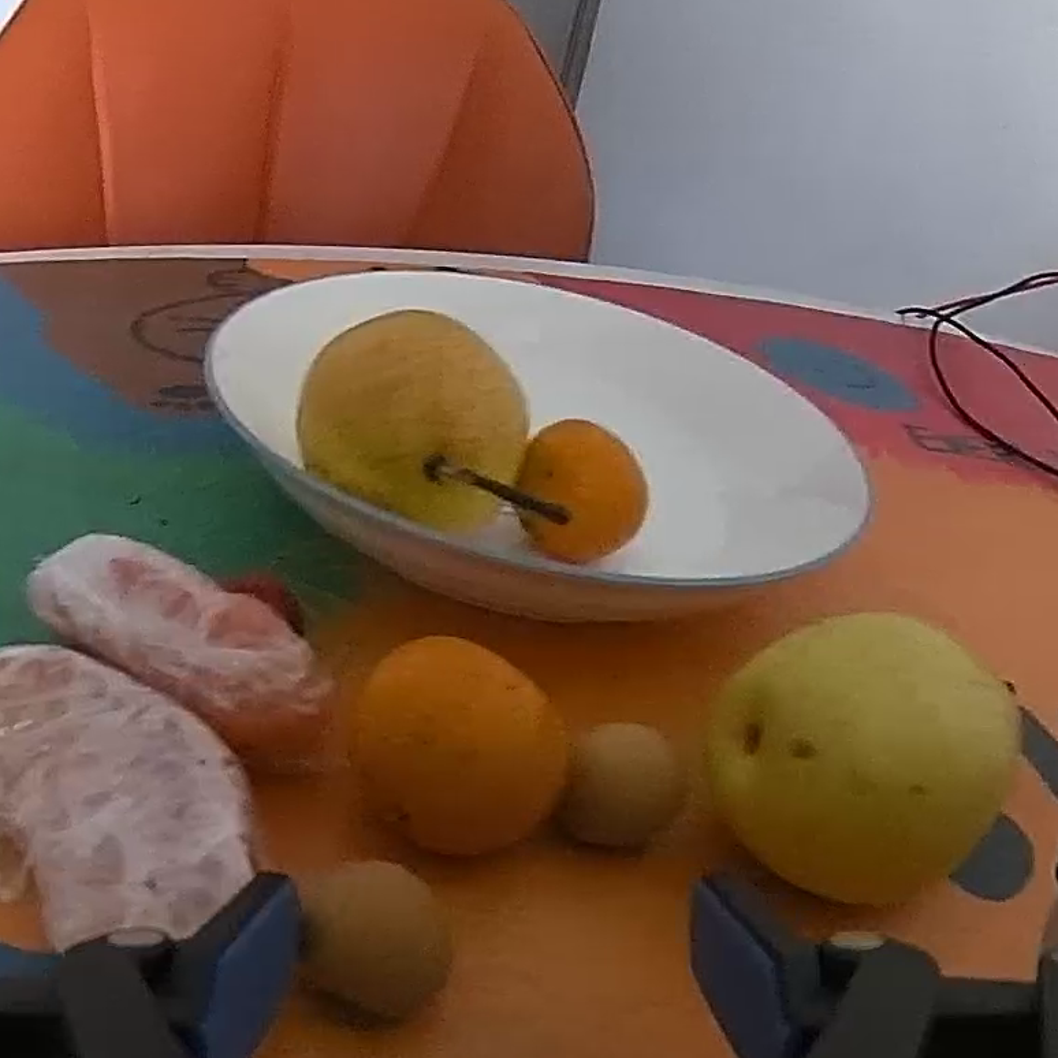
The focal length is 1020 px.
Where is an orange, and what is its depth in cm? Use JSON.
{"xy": [461, 755], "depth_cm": 18.3}
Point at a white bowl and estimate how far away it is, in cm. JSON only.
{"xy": [757, 490], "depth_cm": 32.3}
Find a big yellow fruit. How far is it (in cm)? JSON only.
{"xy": [864, 742], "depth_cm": 17.7}
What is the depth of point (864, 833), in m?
0.178
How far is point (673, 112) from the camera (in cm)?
154.7
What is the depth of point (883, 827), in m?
0.177
